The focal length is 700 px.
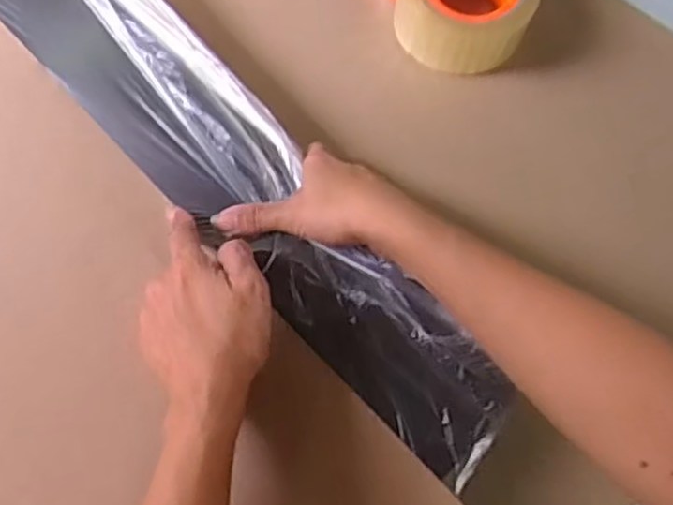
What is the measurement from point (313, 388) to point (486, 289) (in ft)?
0.407

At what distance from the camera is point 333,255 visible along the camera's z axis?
17.47 inches

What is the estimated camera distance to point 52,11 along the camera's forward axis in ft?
1.666

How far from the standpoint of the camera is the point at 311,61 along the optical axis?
1.776ft

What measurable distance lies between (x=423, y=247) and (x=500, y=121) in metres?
0.197

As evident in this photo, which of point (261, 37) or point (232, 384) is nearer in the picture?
point (232, 384)

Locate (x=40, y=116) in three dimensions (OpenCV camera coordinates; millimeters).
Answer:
(-212, -98, 480)

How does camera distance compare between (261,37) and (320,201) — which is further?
(261,37)

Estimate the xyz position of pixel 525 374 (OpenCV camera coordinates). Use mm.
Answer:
(94, 60, 366)

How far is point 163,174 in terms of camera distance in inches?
18.67

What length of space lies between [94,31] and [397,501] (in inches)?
15.18

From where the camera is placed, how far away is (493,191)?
523mm

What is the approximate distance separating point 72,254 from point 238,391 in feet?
0.537

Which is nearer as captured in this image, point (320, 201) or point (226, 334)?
point (226, 334)

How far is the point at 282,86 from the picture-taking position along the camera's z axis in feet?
1.779

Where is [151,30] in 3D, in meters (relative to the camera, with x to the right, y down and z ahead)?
(-0.137, -0.165, 0.496)

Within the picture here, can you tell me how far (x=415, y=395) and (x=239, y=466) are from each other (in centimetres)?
11.2

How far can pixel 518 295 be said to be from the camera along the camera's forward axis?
1.178 feet

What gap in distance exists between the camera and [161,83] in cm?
48.4

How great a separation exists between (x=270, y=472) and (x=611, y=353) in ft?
0.670

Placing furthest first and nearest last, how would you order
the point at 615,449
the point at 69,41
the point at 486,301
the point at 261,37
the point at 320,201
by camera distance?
the point at 261,37
the point at 69,41
the point at 320,201
the point at 486,301
the point at 615,449

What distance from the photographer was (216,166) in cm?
47.4

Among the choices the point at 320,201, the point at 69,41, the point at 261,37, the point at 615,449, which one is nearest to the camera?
the point at 615,449
